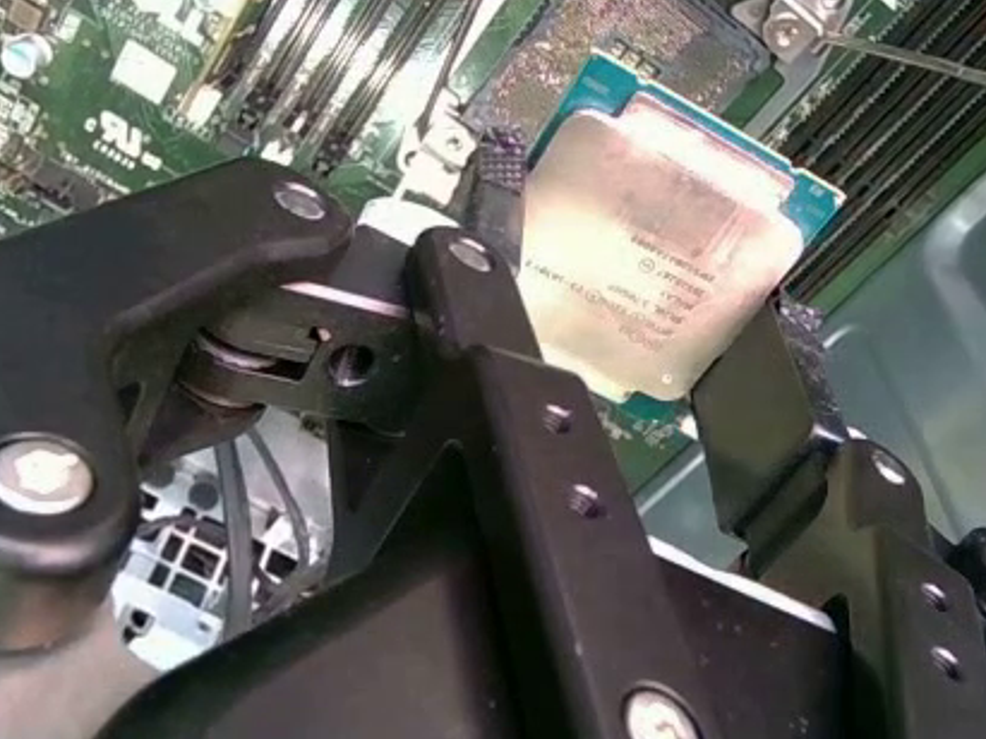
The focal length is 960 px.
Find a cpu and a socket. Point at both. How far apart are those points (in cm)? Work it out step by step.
Cpu: pixel (670, 236), depth ≈ 14.3 cm
Socket: pixel (634, 32), depth ≈ 22.5 cm
Offset in the image plane ≈ 5.7 cm
Depth offset = 22.5 - 14.3 = 8.2 cm
Total distance = √(offset in the image plane² + depth offset²) = √(5.7² + 8.2²) = 10.0 cm
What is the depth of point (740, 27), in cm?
22.3
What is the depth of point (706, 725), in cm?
6.4
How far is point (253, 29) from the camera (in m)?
0.222
